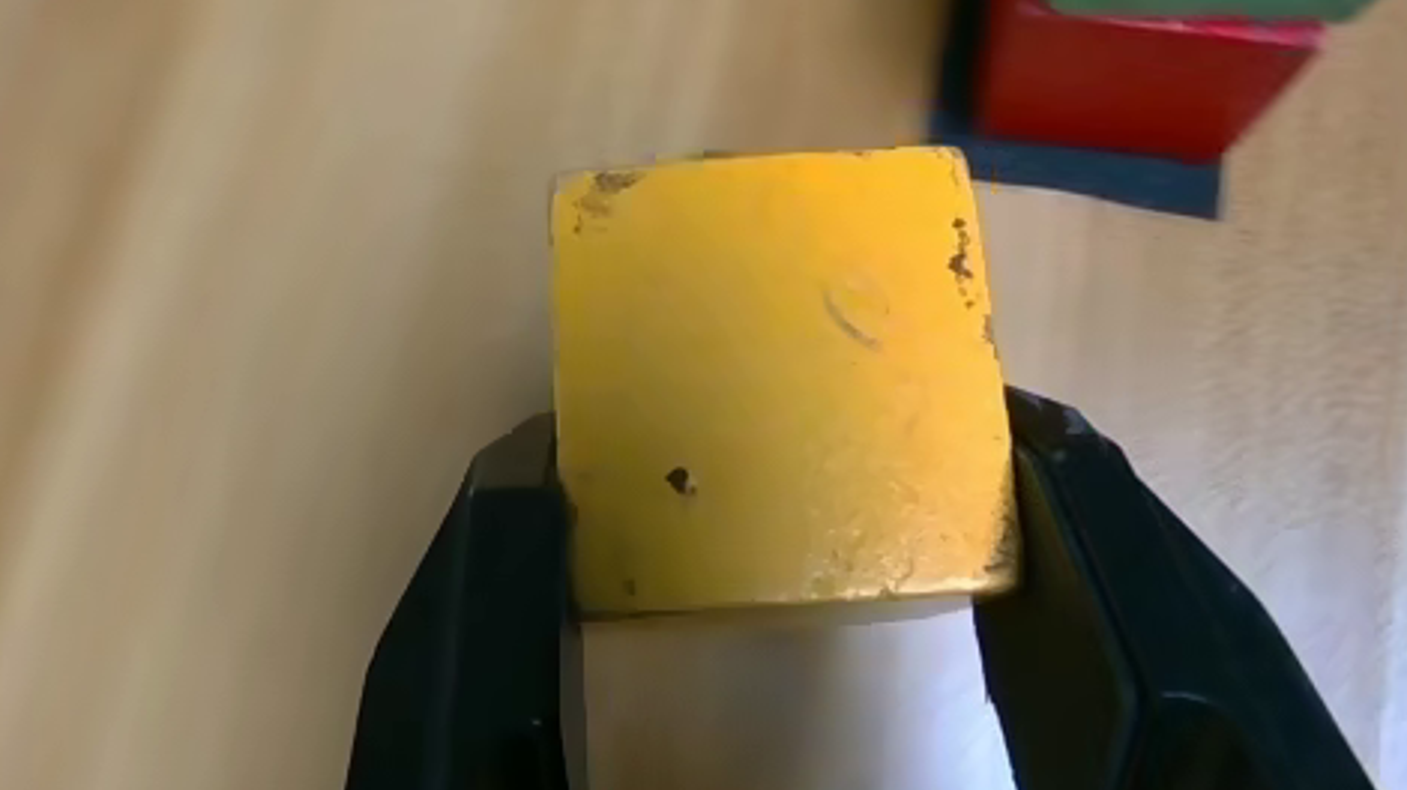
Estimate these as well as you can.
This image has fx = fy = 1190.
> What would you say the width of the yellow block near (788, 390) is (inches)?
I'd put it at 1.6 inches.
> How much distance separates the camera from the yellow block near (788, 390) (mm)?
Maybe 108 millimetres.
